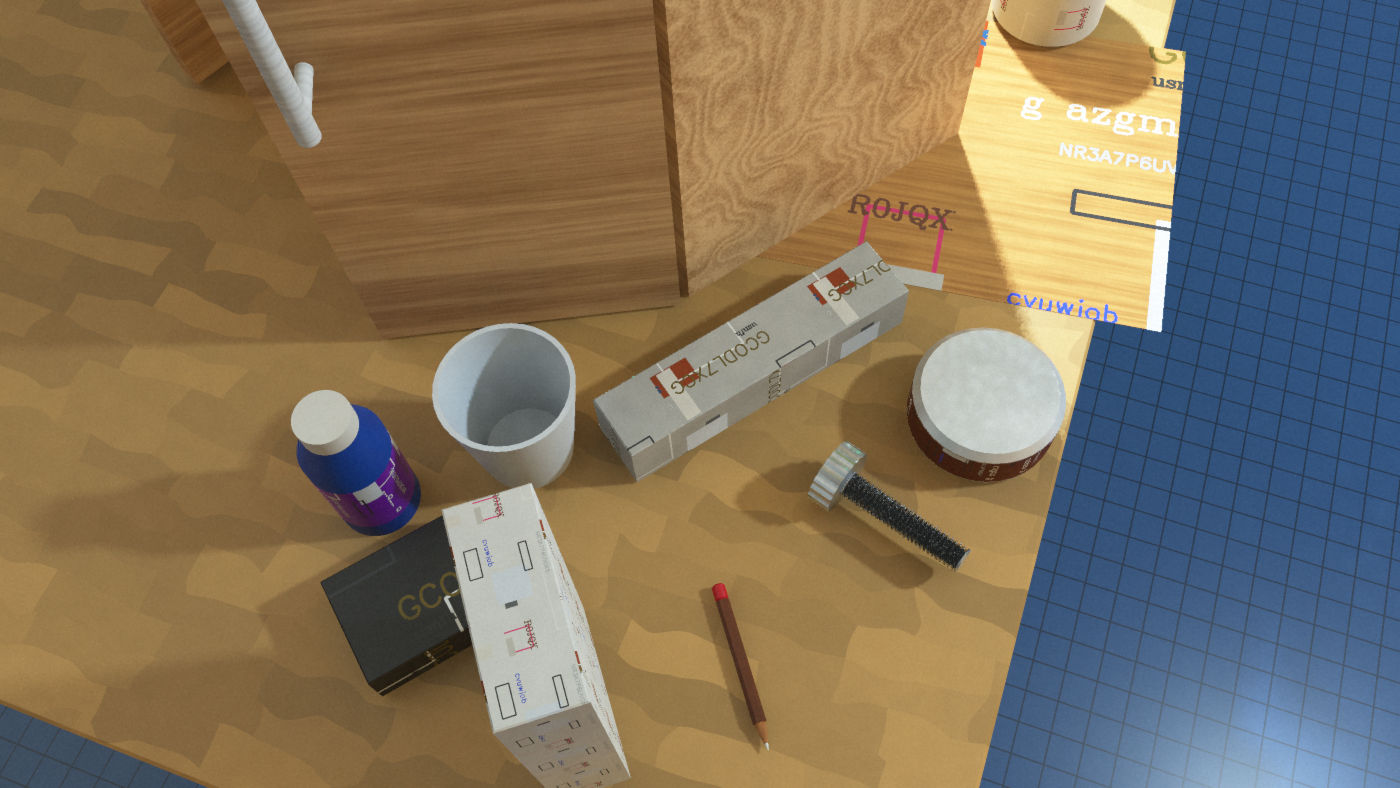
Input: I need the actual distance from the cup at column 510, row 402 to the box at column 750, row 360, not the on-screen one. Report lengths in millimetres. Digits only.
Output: 142
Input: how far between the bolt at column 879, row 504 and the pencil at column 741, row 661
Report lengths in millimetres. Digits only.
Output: 112
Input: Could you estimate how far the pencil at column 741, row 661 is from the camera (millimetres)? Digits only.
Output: 636
